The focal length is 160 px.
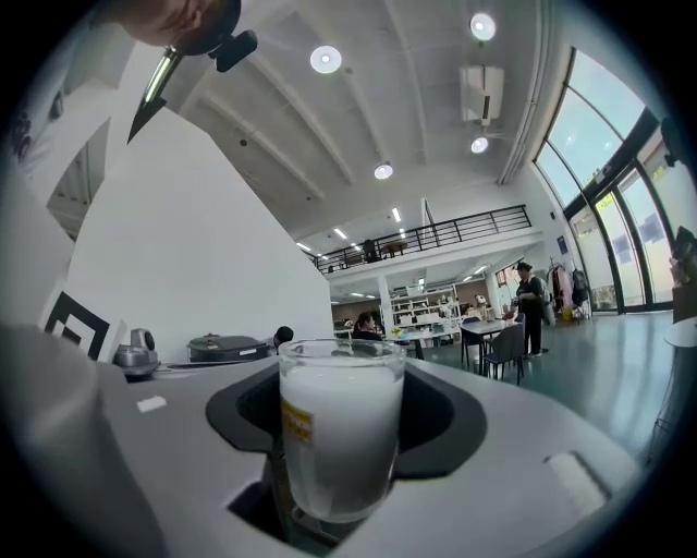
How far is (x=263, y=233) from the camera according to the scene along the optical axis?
210.7 centimetres

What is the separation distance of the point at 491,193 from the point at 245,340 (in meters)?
7.065

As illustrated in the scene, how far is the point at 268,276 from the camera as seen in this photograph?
6.696 ft

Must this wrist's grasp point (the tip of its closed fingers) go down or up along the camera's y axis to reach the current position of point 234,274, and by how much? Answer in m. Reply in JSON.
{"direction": "up", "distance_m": 0.090}

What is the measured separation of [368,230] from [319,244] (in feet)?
8.130

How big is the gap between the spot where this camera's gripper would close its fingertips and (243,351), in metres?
1.085

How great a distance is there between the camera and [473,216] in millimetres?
4068

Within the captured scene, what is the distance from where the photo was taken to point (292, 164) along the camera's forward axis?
435.3 cm

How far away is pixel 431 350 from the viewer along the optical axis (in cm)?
370.3

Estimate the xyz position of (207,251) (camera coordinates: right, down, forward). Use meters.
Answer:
(-1.362, -0.257, 1.303)

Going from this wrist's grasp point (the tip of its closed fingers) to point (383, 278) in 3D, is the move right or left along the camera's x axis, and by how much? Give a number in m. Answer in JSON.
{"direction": "right", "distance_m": 1.075}

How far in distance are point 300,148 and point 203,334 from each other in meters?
5.147

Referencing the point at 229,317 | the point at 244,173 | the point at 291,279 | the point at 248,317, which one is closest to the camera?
the point at 229,317

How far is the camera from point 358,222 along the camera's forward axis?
6.795m

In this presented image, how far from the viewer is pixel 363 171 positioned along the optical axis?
4.997m

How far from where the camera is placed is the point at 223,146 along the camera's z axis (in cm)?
321.2

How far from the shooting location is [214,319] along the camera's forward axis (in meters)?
1.242

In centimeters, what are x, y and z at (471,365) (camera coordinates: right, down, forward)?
(210.0, 149.7, 219.9)

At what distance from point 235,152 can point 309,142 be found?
86.38 inches

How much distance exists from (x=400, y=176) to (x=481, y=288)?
19.307ft

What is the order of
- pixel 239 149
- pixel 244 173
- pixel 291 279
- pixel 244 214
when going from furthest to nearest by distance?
pixel 244 173 > pixel 239 149 > pixel 291 279 > pixel 244 214

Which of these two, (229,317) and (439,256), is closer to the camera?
(229,317)

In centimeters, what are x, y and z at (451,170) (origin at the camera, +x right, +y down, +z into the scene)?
(347.0, -357.3, 435.9)

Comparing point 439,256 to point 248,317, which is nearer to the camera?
point 248,317

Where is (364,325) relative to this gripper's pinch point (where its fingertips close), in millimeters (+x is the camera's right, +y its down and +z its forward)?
(215, 536, 1862)

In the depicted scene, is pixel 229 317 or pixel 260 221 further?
pixel 260 221

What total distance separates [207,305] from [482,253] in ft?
18.675
